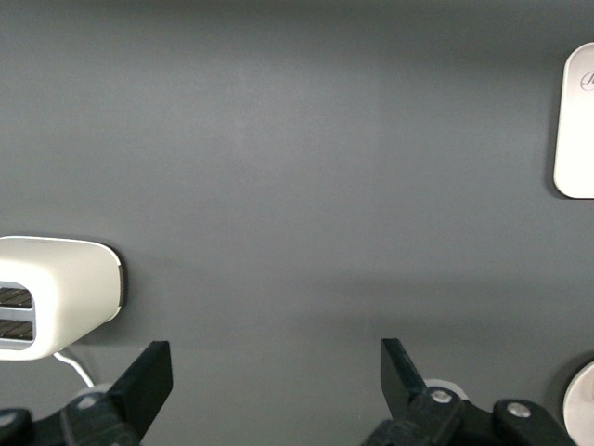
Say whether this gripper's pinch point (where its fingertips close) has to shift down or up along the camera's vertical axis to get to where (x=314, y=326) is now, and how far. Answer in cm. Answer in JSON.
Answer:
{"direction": "down", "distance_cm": 10.1}

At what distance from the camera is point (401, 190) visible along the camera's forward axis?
0.556 m

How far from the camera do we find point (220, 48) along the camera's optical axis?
0.542 m

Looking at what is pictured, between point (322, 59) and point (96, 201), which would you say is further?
point (96, 201)

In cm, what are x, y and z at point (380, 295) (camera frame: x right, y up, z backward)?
(12.9, -11.1, -57.8)

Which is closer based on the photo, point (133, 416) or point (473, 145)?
point (133, 416)

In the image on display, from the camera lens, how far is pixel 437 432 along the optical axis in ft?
0.290

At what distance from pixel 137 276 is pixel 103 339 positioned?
13.1cm

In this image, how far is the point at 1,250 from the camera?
0.495 metres

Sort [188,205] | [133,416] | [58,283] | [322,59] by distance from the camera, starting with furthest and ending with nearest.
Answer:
[188,205]
[322,59]
[58,283]
[133,416]

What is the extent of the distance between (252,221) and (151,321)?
244 mm

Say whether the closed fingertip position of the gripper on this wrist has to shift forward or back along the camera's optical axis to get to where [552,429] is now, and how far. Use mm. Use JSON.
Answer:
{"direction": "back", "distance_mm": 74}

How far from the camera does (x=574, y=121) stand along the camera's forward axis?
0.530 meters

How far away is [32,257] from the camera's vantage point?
18.72 inches

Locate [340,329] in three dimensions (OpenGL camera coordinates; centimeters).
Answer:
(6.6, -16.7, -58.8)

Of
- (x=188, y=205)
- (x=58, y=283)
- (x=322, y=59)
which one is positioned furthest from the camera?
(x=188, y=205)

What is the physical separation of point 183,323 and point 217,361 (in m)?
0.087

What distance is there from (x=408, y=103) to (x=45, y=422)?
551 millimetres

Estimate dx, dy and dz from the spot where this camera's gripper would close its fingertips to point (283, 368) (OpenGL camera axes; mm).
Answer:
(-17, -175, -437)

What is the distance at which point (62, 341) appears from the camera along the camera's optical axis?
0.464 m

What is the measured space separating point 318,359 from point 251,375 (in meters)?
0.117

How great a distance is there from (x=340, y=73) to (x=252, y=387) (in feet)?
1.728

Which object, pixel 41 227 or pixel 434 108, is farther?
pixel 41 227

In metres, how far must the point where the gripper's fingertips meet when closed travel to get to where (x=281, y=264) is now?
0.416

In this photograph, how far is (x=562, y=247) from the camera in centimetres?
55.5

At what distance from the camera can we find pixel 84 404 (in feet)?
0.344

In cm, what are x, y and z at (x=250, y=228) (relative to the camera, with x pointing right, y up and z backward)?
(-7.9, -0.2, -57.5)
